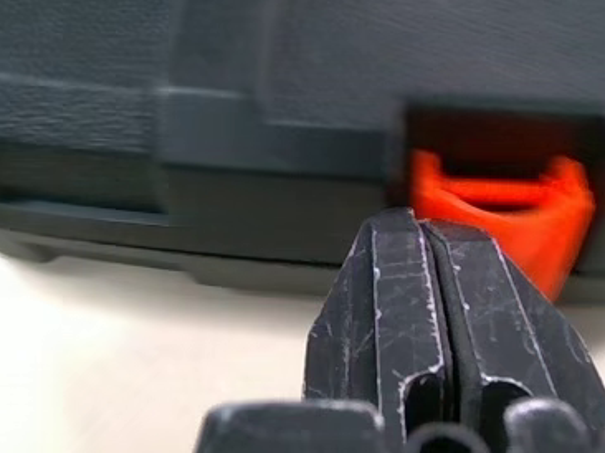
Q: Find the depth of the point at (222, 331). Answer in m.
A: 0.156 meters
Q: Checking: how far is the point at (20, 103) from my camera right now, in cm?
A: 11.2 centimeters
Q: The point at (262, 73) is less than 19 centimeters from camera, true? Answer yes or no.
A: Yes
